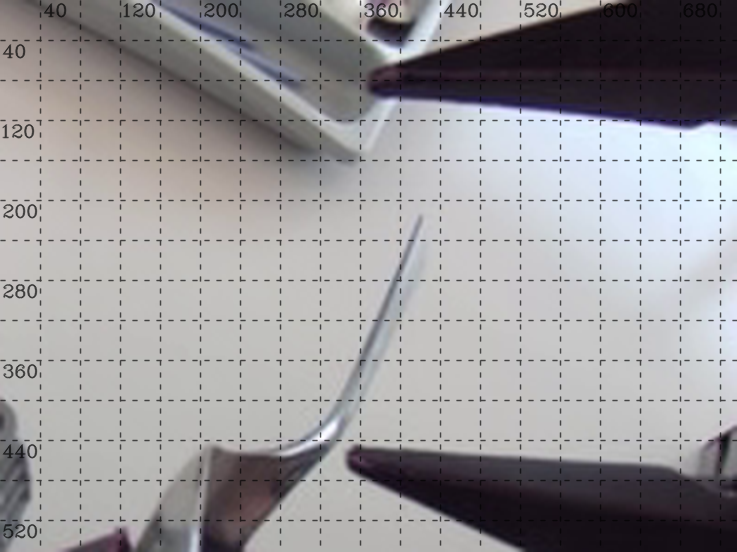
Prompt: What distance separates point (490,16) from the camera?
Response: ~23.5 inches.

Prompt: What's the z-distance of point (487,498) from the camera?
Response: ~5.4 inches.

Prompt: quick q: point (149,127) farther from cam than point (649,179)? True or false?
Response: False.

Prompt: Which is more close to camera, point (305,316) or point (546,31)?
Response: Point (546,31).

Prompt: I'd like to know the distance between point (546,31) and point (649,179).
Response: ~18.5 inches.

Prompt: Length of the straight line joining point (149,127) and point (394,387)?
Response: ~6.9 inches.

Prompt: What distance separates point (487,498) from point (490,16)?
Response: ~20.4 inches.

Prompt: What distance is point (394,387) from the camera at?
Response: ~15.2 inches.

